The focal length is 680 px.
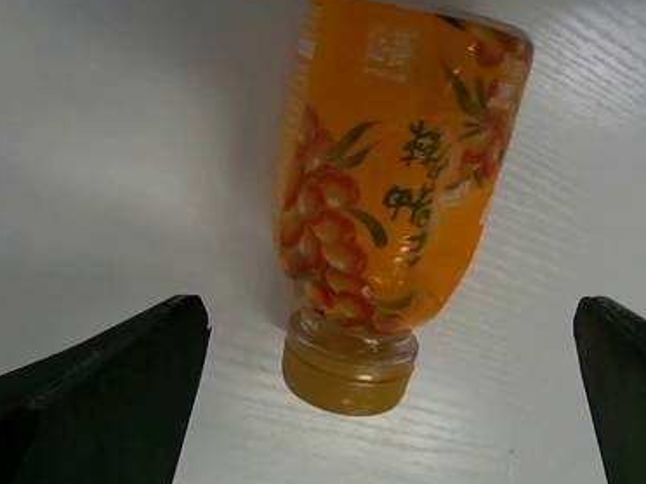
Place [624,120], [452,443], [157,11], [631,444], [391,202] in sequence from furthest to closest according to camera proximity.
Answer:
[452,443] → [624,120] → [157,11] → [391,202] → [631,444]

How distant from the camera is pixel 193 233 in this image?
0.721ft

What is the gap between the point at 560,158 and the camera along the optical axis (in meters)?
0.23

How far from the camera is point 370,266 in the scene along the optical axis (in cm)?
17.0

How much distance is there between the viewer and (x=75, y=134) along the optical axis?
207 mm

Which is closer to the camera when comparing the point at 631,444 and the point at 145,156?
the point at 631,444

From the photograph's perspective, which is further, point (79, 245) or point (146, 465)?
point (79, 245)

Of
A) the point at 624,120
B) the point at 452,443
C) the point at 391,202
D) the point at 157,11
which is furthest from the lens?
the point at 452,443

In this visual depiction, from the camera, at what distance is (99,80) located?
8.03 inches

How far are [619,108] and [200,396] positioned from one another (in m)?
0.18

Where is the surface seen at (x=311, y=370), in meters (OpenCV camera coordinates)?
(-0.003, 0.035, 0.190)

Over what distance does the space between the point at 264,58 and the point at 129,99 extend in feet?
0.14

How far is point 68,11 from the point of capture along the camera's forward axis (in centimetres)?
19.8

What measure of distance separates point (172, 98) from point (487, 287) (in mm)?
124

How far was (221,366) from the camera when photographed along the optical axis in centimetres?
23.2

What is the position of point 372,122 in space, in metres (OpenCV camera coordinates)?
(0.012, -0.028, 0.158)

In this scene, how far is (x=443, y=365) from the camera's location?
24.7 cm

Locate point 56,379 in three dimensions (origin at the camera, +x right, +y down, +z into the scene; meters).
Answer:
(-0.037, 0.019, 0.102)

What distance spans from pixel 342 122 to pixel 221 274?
83 millimetres

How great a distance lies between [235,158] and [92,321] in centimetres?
6.7

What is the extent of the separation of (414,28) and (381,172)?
34 mm

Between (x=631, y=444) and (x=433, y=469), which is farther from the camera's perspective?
(x=433, y=469)

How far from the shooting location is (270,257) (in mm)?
226
